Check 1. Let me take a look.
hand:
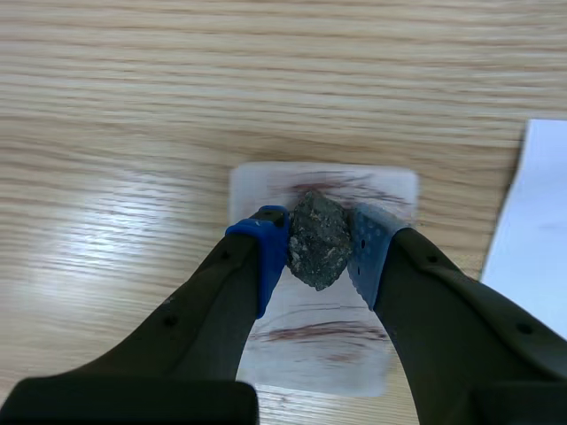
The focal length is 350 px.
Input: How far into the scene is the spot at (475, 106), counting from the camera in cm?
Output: 11.2 cm.
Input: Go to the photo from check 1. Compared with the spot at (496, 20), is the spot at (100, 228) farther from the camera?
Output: Yes.
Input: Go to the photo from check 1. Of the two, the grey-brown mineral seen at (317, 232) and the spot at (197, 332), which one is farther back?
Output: The grey-brown mineral seen at (317, 232).
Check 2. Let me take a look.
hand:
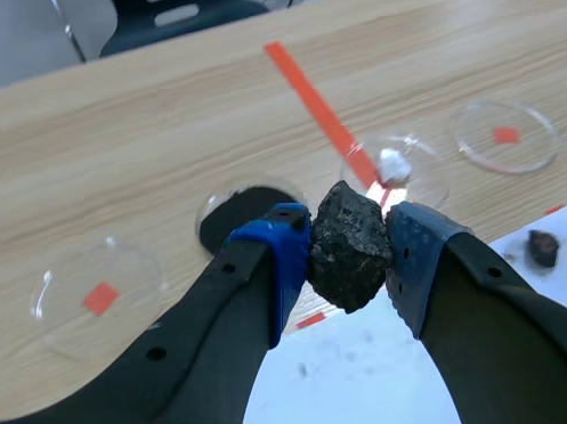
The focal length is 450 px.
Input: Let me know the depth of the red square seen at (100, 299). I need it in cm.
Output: 32.5 cm.
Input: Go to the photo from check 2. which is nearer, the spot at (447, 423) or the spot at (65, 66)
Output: The spot at (447, 423).
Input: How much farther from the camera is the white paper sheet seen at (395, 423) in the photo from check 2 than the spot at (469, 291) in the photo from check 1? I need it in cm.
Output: 17.9 cm.
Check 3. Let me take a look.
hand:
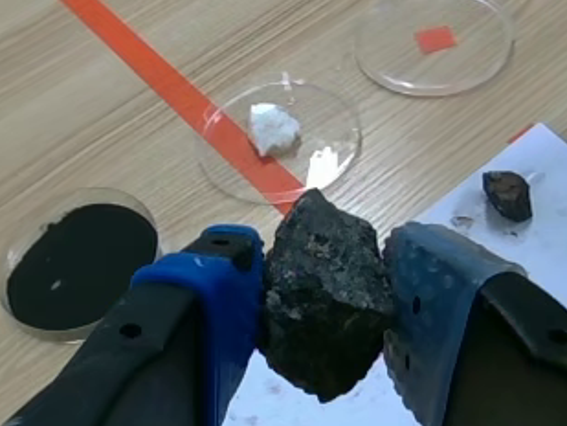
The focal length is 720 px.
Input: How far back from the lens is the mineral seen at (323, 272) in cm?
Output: 14.1 cm.
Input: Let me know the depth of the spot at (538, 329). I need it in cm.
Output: 10.5 cm.
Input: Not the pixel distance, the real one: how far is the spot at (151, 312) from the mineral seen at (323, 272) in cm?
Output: 4.5 cm.
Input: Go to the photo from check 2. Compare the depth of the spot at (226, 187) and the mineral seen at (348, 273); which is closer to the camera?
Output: The mineral seen at (348, 273).
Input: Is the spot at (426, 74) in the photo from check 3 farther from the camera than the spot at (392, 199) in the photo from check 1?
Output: Yes.
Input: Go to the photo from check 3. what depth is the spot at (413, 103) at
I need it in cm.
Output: 41.4 cm.
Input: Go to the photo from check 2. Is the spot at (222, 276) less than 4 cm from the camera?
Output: No.
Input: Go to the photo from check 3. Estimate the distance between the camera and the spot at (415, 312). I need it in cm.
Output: 13.5 cm.
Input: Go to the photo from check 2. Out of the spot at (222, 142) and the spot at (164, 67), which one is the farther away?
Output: The spot at (164, 67).
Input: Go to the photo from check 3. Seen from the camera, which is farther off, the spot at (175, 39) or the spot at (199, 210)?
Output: The spot at (175, 39).
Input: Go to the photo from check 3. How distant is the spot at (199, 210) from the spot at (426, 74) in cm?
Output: 15.4 cm.
